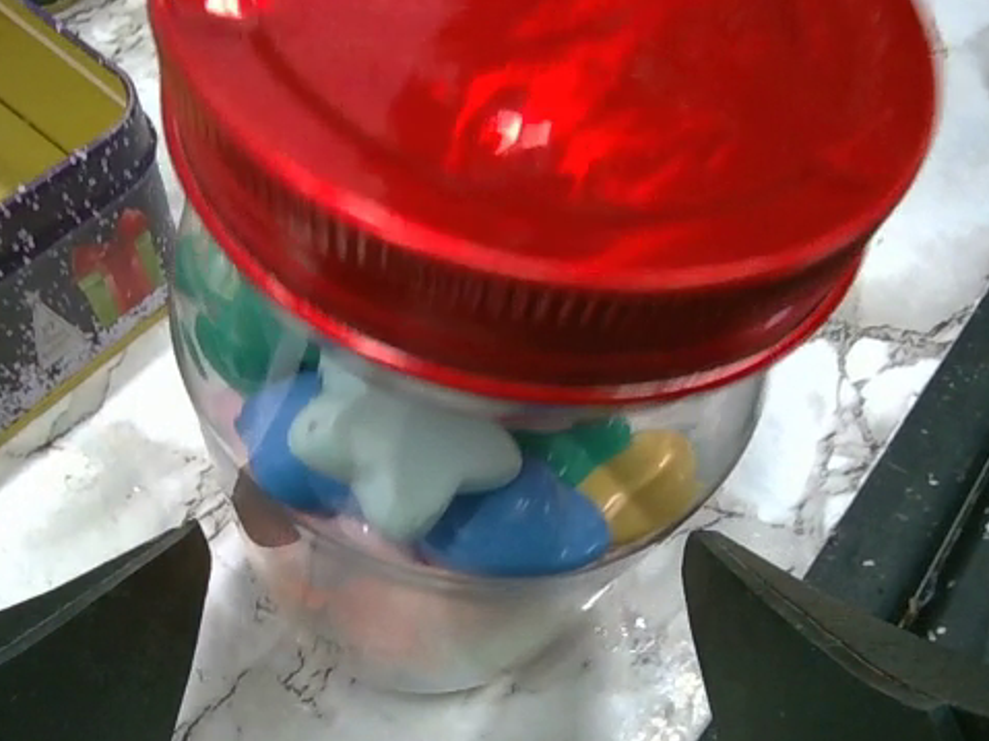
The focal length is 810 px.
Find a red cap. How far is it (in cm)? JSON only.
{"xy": [535, 170], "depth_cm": 5.4}
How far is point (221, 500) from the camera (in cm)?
17.6
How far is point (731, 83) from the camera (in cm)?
6.0
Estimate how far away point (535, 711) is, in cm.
16.6
